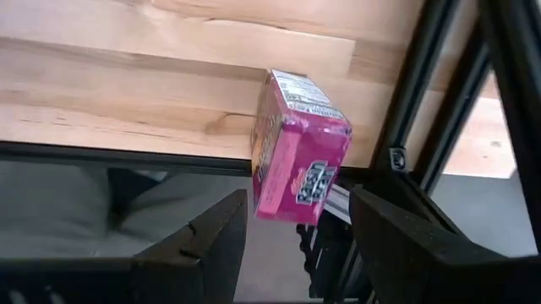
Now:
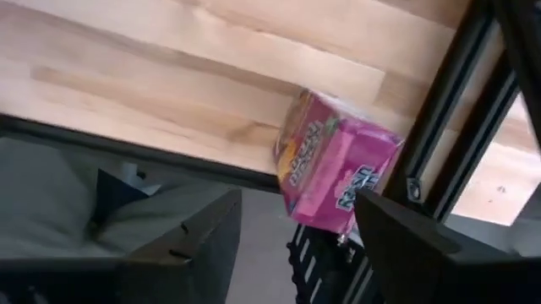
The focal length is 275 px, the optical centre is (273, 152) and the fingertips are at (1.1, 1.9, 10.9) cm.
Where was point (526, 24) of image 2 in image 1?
out of view
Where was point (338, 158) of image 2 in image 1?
[288, 158]
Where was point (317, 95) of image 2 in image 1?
[275, 84]
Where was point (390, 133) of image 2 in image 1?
[342, 125]
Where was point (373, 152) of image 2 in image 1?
[323, 147]
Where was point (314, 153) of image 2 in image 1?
[270, 151]
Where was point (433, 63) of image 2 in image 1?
[407, 23]
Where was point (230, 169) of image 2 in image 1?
[211, 160]
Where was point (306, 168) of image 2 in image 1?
[266, 165]
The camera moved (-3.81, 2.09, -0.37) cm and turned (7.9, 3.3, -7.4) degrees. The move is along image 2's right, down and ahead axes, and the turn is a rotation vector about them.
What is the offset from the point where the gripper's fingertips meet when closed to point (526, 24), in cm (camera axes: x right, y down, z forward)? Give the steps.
In image 1: out of view, so can't triangulate
Depth by eye ≈ 18.8 cm
Right of the camera ≈ 17.5 cm
Down from the camera ≈ -8.8 cm
Offset = (right, down, depth) - fingertips = (17.5, -8.8, 18.8) - (1.1, 1.9, 10.9) = (16.4, -10.7, 7.9) cm
Is that point where the fingertips would close? no
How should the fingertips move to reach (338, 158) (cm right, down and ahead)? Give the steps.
In image 1: (288, 158)
Lens distortion: small
With the camera's turn undone = (288, 158) rotated by (-7.9, -3.3, 7.4) degrees = (269, 197)
Disparity in x = 269 - 338 = -69 px
Pixels from centre = 269 - 273 = -4 px
Depth = (focal length · move right - pixels from centre · move ahead) / disparity = (275 · (-3.81) - (-4) · (-0.37)) / (-69) = (-1047.75 - 1.48) / (-69) = -1049.23 / (-69) = 15.2 cm
Right of the camera = (x - centre x) · depth / focal length = (338 - 273) · 15.2 / 275 = 3.6 cm
Down from the camera = (y - centre y) · depth / focal length = (158 - 152) · 15.2 / 275 = 0.3 cm
Offset = (right, down, depth) - fingertips = (3.6, 0.3, 15.2) - (1.1, 1.9, 10.9) = (2.5, -1.6, 4.3) cm
Is that point where the fingertips would close? no
